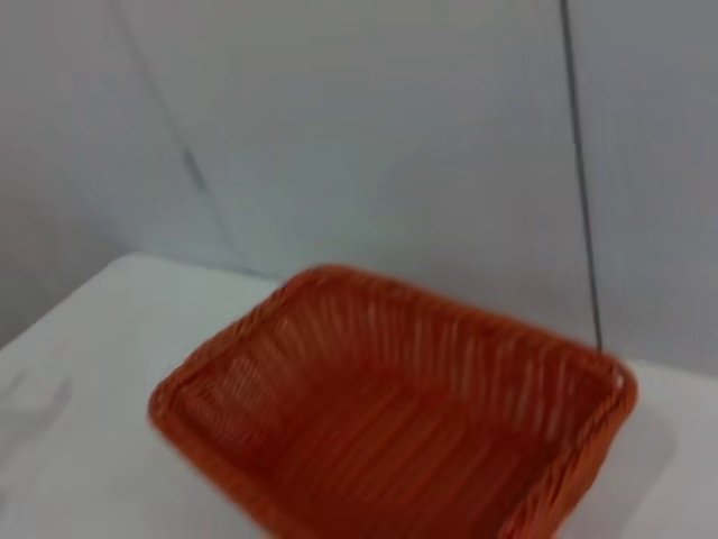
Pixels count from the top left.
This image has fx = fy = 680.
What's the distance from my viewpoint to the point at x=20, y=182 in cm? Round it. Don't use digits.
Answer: Ninety-three centimetres.
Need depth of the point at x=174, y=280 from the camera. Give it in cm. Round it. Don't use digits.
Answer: Eighty-three centimetres.
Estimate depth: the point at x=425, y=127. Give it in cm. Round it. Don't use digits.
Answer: Fifty-two centimetres.
